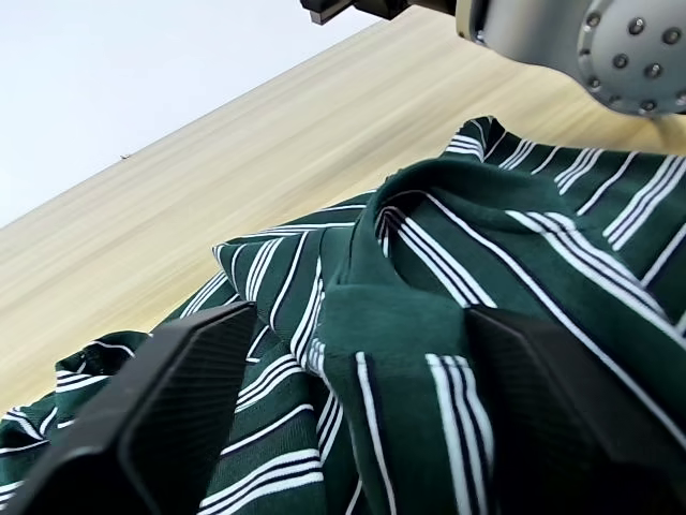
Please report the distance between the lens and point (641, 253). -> Estimated at 4.9in.
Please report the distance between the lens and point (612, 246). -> Estimated at 4.7in.
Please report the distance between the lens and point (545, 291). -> Estimated at 4.6in.
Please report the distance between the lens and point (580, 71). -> Estimated at 5.7in.
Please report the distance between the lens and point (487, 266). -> Estimated at 5.2in.
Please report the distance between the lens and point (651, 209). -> Estimated at 5.3in.
